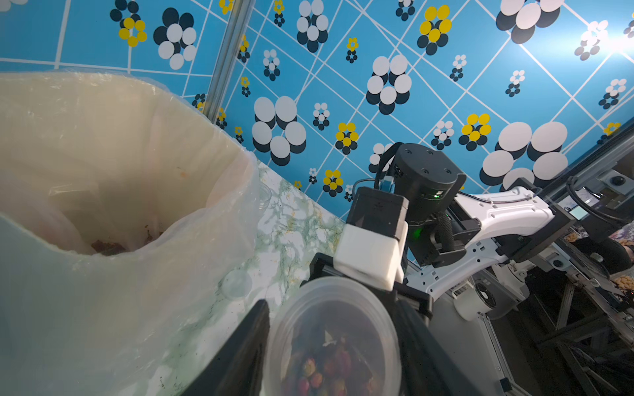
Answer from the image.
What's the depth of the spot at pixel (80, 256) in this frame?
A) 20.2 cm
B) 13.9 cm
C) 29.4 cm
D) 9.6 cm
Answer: B
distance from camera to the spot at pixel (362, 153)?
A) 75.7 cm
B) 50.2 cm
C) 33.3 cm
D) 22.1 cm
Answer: A
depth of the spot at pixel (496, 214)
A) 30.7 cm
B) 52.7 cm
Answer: A
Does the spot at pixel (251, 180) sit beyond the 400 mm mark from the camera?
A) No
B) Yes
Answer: A
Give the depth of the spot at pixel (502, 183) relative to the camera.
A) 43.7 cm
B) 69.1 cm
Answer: B
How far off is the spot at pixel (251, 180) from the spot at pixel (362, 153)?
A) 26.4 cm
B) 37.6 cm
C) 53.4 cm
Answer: C
